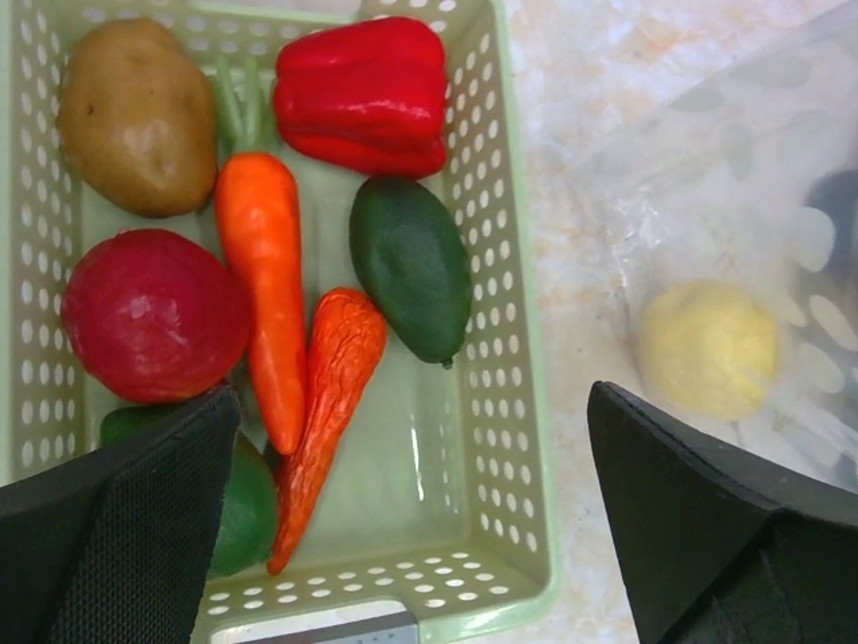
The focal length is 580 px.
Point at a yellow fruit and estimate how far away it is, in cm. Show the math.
Location: (709, 332)
Endpoints: (689, 410), (729, 283)
Size in the image = sqrt((729 - 689)^2 + (410 - 283)^2) = 133 px
Actual size ≈ 7.9 cm
Distance = focal length * actual size / size in the image = 580 * 7.9 / 133 = 34.5 cm
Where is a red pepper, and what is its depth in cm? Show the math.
Location: (362, 73)
Endpoints: (274, 95), (444, 98)
Size in the image = sqrt((444 - 274)^2 + (98 - 95)^2) = 170 px
Actual size ≈ 8.0 cm
Distance = focal length * actual size / size in the image = 580 * 8.0 / 170 = 27.3 cm
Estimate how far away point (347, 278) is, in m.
0.32
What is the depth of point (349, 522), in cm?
30.3
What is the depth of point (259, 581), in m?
0.28
